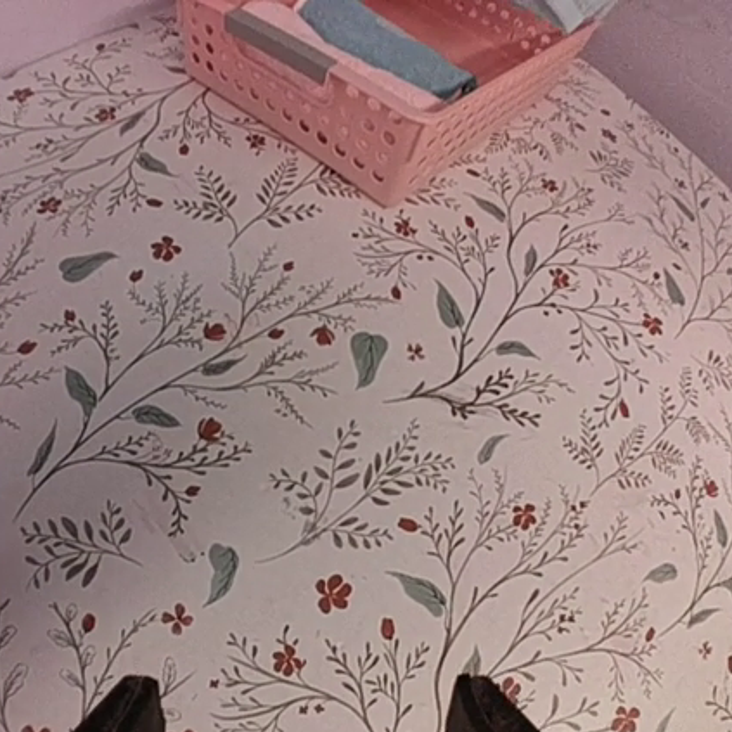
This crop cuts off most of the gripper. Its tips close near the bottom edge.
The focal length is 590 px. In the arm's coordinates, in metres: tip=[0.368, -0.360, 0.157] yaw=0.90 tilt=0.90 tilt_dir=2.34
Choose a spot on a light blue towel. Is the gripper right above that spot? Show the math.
Light blue towel: pixel (346, 25)
Where the gripper would land: (248, 682)
Error right in the image ≈ 0.042 m
Error up in the image ≈ 0.394 m
Image right, in the arm's axes = (cos(yaw), sin(yaw)) = (cos(0.90), sin(0.90)) = (0.622, 0.783)
Image up, in the arm's axes = (-sin(yaw), cos(yaw)) = (-0.783, 0.622)
Move = error right · image right + error up · image up = 0.042 · (0.622, 0.783) + 0.394 · (-0.783, 0.622) = (-0.282, 0.278) m
Goal = tip + move = (0.368, -0.360) + (-0.282, 0.278) = (0.086, -0.082) m
Distance to move = √((-0.282)² + 0.278²) = 0.396 m
Lined up (within 0.02 m)? 0.396 ≥ 0.02, so no
